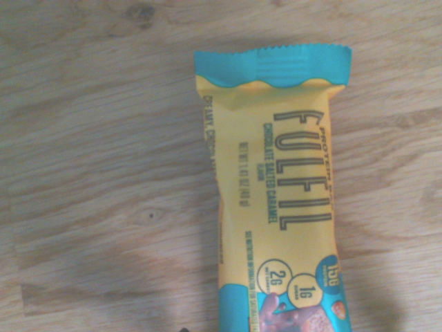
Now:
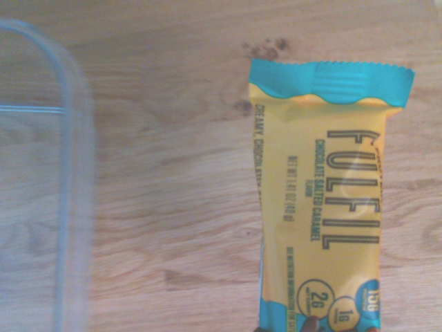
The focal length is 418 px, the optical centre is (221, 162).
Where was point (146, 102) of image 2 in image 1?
out of view
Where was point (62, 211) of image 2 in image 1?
out of view
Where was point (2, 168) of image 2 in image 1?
out of view
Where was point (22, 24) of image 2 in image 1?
out of view
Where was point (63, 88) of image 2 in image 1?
out of view
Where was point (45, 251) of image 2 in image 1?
out of view
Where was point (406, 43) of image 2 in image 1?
out of view
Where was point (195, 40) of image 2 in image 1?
out of view
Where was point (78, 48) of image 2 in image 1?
out of view
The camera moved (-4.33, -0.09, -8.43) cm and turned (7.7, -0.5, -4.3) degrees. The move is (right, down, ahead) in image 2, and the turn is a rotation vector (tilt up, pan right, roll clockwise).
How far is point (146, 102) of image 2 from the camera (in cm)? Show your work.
Match in image 1: out of view, so can't triangulate
Estimated depth: about 26.8 cm
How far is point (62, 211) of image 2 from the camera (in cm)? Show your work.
Match in image 1: out of view, so can't triangulate
Estimated depth: about 25.8 cm
